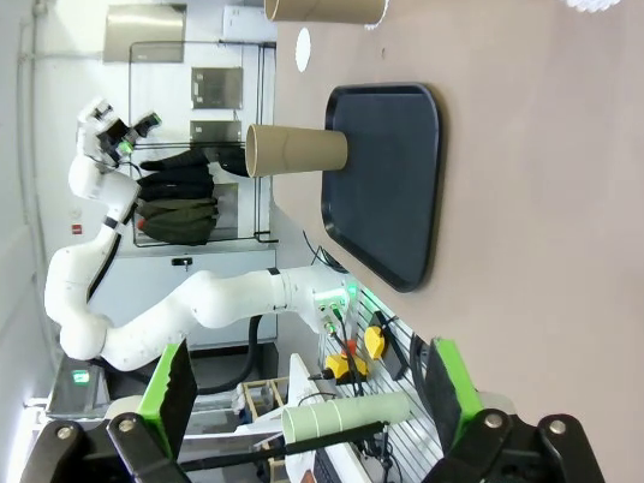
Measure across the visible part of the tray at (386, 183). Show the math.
Actual span ≈ 26.5 cm
Edge pixels: (377, 275), (386, 84)
Span in the image = √((386 − 377)² + (275 − 84)²) = 191 px
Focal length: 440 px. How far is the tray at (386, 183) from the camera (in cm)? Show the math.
Distance from the camera = focal length × actual span / span in the image = 440 × 26.5 / 191 = 61.0 cm
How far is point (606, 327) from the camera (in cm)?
27.0
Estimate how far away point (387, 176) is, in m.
0.59
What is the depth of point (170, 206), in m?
4.01
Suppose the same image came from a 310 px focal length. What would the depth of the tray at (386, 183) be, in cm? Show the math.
Distance from the camera = focal length × actual span / span in the image = 310 × 26.5 / 191 = 43.0 cm
